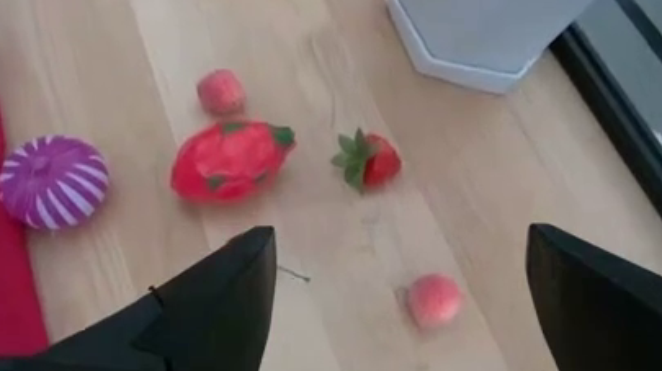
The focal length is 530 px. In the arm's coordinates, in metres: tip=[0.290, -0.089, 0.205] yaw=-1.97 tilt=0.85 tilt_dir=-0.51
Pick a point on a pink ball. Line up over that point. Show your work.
Pink ball: pixel (435, 298)
Where the gripper would land: (319, 365)
Gap right in the picture ≈ 0.065 m
Gap up in the picture ≈ 0.036 m
Picture right, in the arm's axes = (cos(yaw), sin(yaw)) = (cos(-1.97), sin(-1.97)) = (-0.389, -0.921)
Picture up, in the arm's axes = (-sin(yaw), cos(yaw)) = (0.921, -0.389)
Move = gap right × picture right + gap up × picture up = 0.065 × (-0.389, -0.921) + 0.036 × (0.921, -0.389) = (0.008, -0.074) m
New position = tip + move = (0.290, -0.089) + (0.008, -0.074) = (0.298, -0.163) m
Distance to move = √(0.008² + (-0.074)²) = 0.074 m
Lined up to begin with (within 0.02 m)? 0.074 ≥ 0.02, so no
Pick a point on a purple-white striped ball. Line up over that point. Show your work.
Purple-white striped ball: pixel (54, 177)
Where the gripper would land: (319, 365)
Gap right in the picture ≈ -0.149 m
Gap up in the picture ≈ 0.088 m
Picture right, in the arm's axes = (cos(yaw), sin(yaw)) = (cos(-1.97), sin(-1.97)) = (-0.389, -0.921)
Picture up, in the arm's axes = (-sin(yaw), cos(yaw)) = (0.921, -0.389)
Move = gap right × picture right + gap up × picture up = -0.149 × (-0.389, -0.921) + 0.088 × (0.921, -0.389) = (0.139, 0.103) m
New position = tip + move = (0.290, -0.089) + (0.139, 0.103) = (0.429, 0.014) m
Distance to move = √(0.139² + 0.103²) = 0.173 m
Lined up to begin with (within 0.02 m)? 0.173 ≥ 0.02, so no
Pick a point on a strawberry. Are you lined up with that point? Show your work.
Strawberry: pixel (366, 159)
Where the gripper would land: (319, 365)
Gap right in the picture ≈ 0.024 m
Gap up in the picture ≈ 0.120 m
Picture right, in the arm's axes = (cos(yaw), sin(yaw)) = (cos(-1.97), sin(-1.97)) = (-0.389, -0.921)
Picture up, in the arm's axes = (-sin(yaw), cos(yaw)) = (0.921, -0.389)
Move = gap right × picture right + gap up × picture up = 0.024 × (-0.389, -0.921) + 0.120 × (0.921, -0.389) = (0.101, -0.069) m
New position = tip + move = (0.290, -0.089) + (0.101, -0.069) = (0.391, -0.158) m
Distance to move = √(0.101² + (-0.069)²) = 0.122 m
Lined up (within 0.02 m)? 0.122 ≥ 0.02, so no
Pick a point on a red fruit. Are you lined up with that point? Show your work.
Red fruit: pixel (232, 156)
Where the gripper would land: (319, 365)
Gap right in the picture ≈ -0.056 m
Gap up in the picture ≈ 0.108 m
Picture right, in the arm's axes = (cos(yaw), sin(yaw)) = (cos(-1.97), sin(-1.97)) = (-0.389, -0.921)
Picture up, in the arm's axes = (-sin(yaw), cos(yaw)) = (0.921, -0.389)
Move = gap right × picture right + gap up × picture up = -0.056 × (-0.389, -0.921) + 0.108 × (0.921, -0.389) = (0.121, 0.010) m
New position = tip + move = (0.290, -0.089) + (0.121, 0.010) = (0.411, -0.079) m
Distance to move = √(0.121² + 0.010²) = 0.121 m
Lined up (within 0.02 m)? 0.121 ≥ 0.02, so no
